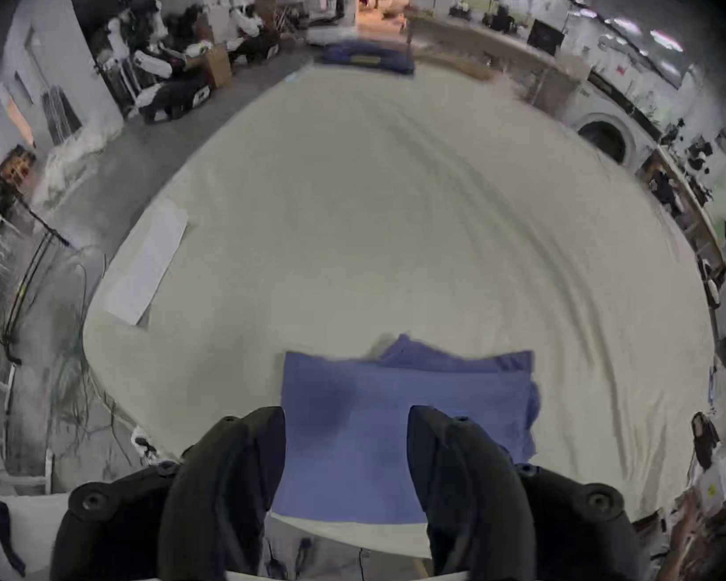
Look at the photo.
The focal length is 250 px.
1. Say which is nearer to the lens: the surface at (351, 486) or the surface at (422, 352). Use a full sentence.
The nearer to the camera, of the surface at (351, 486) and the surface at (422, 352), is the surface at (351, 486).
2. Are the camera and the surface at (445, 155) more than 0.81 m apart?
No.
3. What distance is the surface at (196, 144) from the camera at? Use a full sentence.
The distance from the camera to the surface at (196, 144) is 1.366 m.
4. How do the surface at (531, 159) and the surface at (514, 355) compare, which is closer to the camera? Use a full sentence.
Of the surface at (531, 159) and the surface at (514, 355), the shallower in depth is the surface at (514, 355).
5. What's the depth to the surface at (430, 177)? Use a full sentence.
From the viewpoint of this photo, the surface at (430, 177) is 0.339 m away.
